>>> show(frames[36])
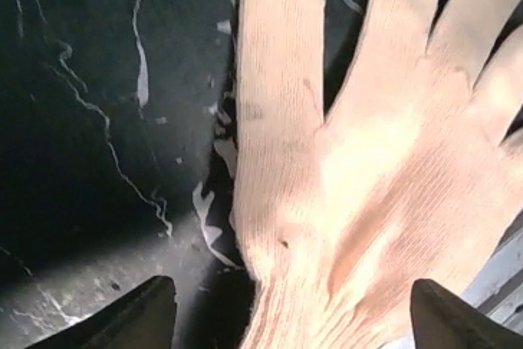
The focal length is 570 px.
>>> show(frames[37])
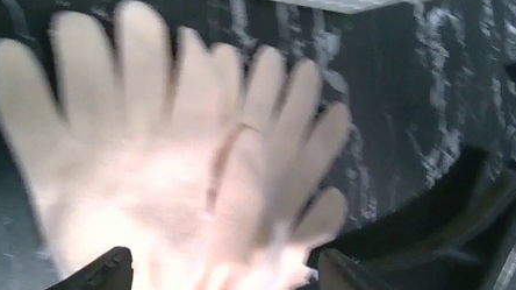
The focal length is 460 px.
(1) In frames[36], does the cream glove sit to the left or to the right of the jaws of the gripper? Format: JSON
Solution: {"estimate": "right"}
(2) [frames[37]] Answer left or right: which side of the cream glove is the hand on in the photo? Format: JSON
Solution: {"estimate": "right"}
